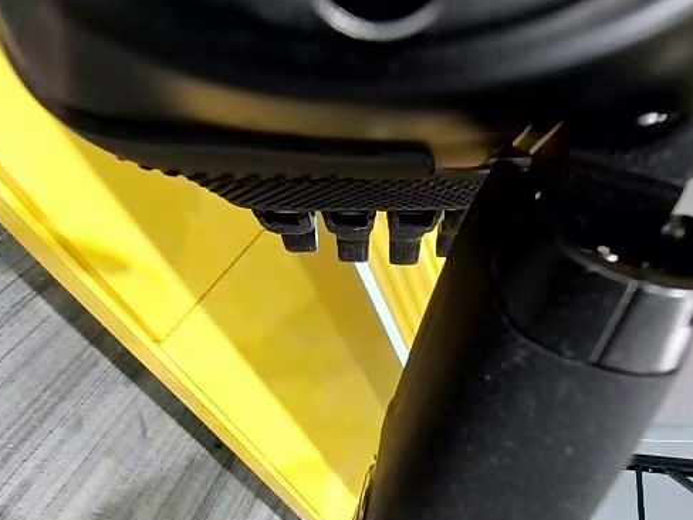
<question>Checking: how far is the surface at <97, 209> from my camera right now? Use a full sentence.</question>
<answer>From the lens, the surface at <97, 209> is about 47.6 centimetres away.</answer>
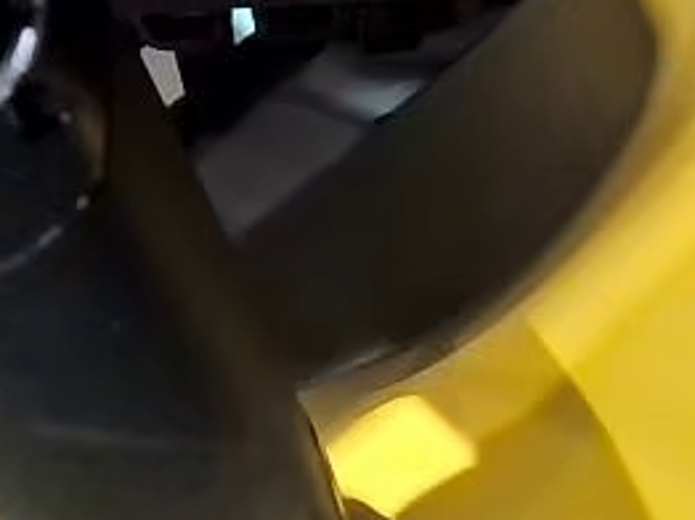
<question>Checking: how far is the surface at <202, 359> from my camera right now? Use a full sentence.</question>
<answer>From the lens, the surface at <202, 359> is about 6.9 centimetres away.</answer>
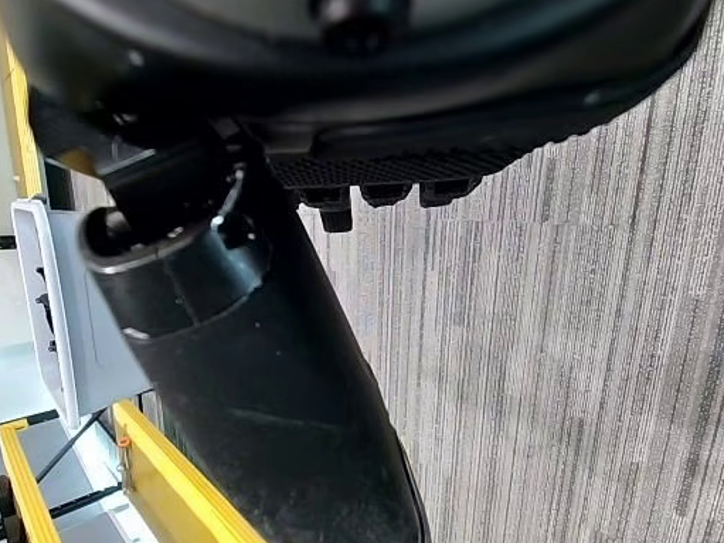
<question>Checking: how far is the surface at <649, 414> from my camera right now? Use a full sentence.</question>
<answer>From the lens, the surface at <649, 414> is about 56.0 centimetres away.</answer>
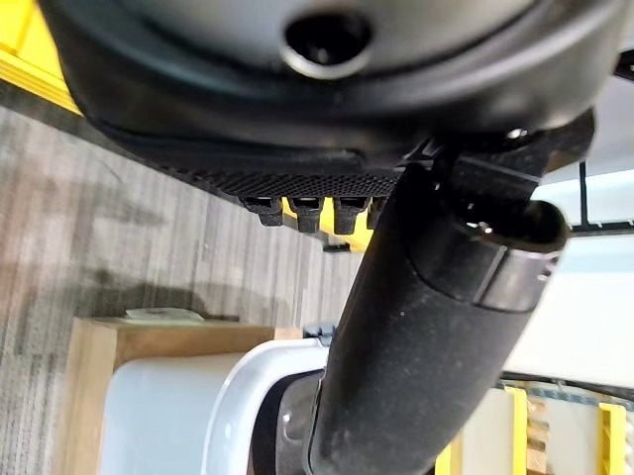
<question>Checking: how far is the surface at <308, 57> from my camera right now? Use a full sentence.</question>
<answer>From the lens, the surface at <308, 57> is about 4.8 centimetres away.</answer>
